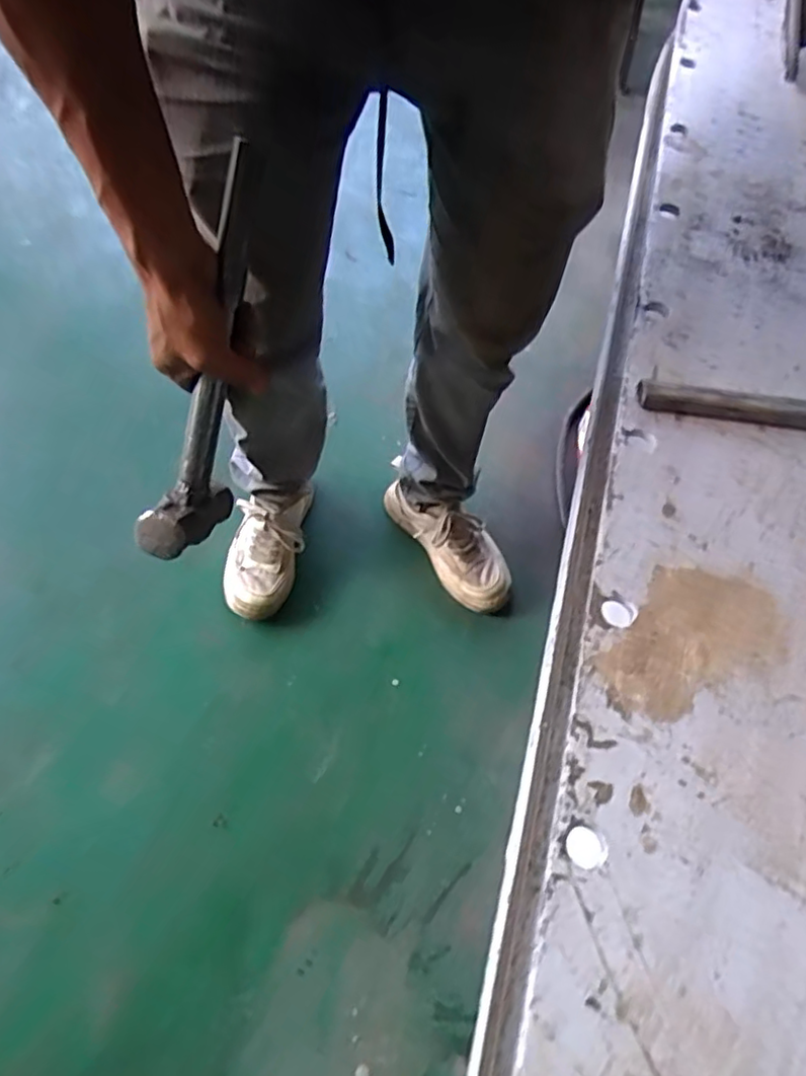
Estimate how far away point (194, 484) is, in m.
0.512
